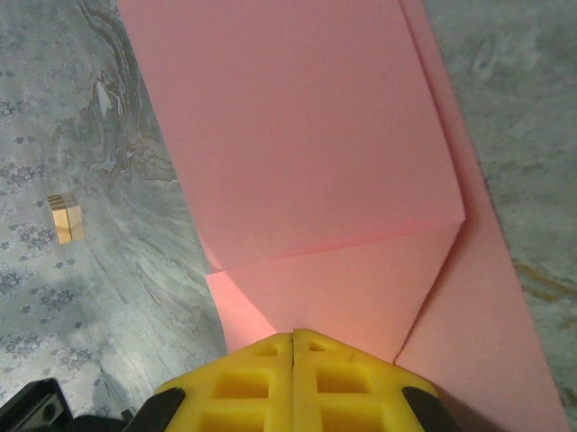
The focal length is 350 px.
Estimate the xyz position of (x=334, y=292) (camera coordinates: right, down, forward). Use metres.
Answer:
(0.010, 0.017, 0.078)

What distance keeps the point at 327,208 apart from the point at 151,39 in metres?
0.09

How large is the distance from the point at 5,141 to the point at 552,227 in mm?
768

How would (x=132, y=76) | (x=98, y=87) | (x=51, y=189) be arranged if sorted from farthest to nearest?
(x=51, y=189) → (x=98, y=87) → (x=132, y=76)

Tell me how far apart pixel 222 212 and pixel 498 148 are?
8.1 cm

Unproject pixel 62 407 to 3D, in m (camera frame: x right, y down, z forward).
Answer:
(-0.092, 0.078, 0.142)

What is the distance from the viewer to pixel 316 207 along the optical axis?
0.08 metres

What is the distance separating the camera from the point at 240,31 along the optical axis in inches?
3.16

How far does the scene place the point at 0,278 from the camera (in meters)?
0.57

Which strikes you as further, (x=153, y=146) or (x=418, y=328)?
(x=153, y=146)

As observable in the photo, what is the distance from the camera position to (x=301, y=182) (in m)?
0.08

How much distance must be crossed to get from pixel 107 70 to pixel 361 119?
0.499ft

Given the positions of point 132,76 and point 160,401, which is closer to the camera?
point 160,401

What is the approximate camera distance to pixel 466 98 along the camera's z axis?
0.05 metres

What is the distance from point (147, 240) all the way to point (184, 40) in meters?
0.12

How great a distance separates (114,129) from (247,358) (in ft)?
0.50

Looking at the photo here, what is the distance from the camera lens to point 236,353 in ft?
0.26

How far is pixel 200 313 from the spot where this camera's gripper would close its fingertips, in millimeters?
72

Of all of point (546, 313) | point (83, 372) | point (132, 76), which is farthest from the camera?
point (83, 372)

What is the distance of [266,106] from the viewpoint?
0.262ft

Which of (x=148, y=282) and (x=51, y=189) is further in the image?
(x=51, y=189)

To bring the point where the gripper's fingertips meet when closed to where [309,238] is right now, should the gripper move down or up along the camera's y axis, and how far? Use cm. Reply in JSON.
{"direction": "up", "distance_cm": 3.0}

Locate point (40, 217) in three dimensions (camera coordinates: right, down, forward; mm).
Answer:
(-441, 2, 615)

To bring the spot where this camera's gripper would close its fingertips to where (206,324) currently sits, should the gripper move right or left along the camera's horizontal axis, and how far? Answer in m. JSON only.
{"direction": "left", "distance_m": 0.037}

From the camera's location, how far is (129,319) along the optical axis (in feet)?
0.95

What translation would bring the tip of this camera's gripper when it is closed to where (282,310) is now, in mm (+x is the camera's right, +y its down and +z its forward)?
(-3, -10, 3)

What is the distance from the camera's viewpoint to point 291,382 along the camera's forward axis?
6.6 cm
